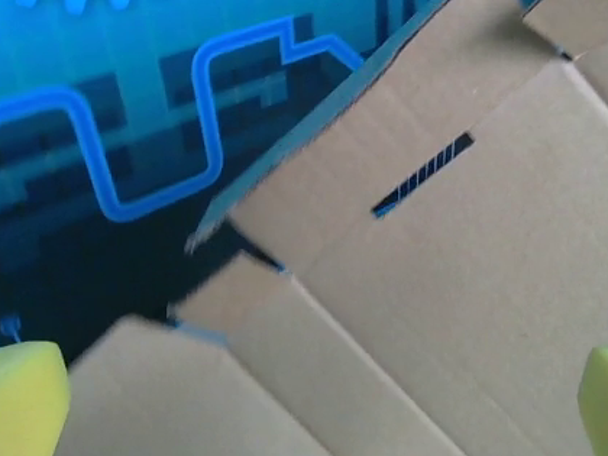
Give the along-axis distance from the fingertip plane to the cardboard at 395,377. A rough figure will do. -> About 12 cm.
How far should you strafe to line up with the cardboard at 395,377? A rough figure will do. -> Right: 3 cm.
